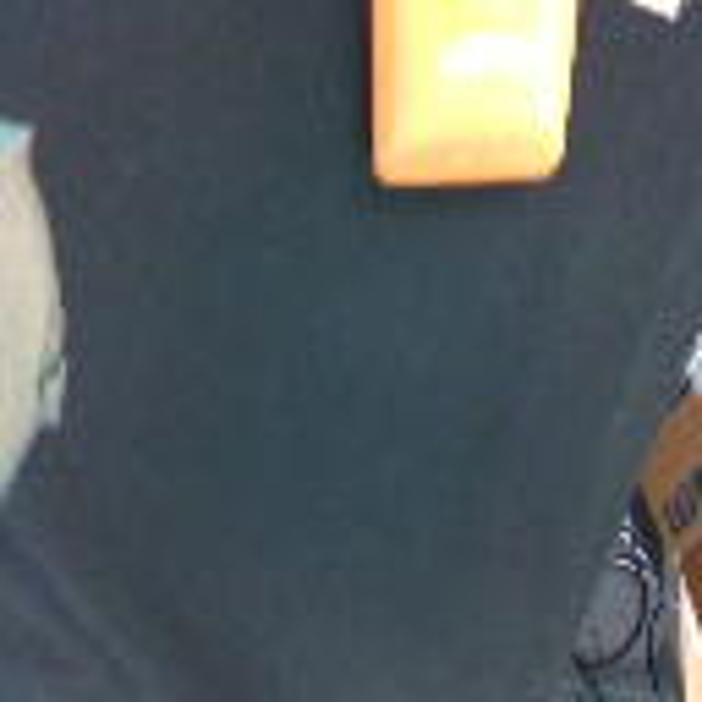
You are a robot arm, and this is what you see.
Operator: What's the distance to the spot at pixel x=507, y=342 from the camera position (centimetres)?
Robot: I'd say 18.3 centimetres.
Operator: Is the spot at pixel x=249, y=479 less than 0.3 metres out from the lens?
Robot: yep
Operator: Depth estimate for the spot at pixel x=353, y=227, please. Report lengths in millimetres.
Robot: The camera is 173 millimetres from the spot at pixel x=353, y=227.
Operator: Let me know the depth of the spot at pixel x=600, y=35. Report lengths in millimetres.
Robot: It's 157 millimetres away.
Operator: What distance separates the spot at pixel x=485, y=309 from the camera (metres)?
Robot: Depth: 0.180 metres.
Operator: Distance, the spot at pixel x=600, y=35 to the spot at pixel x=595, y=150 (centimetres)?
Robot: That's roughly 2.0 centimetres.
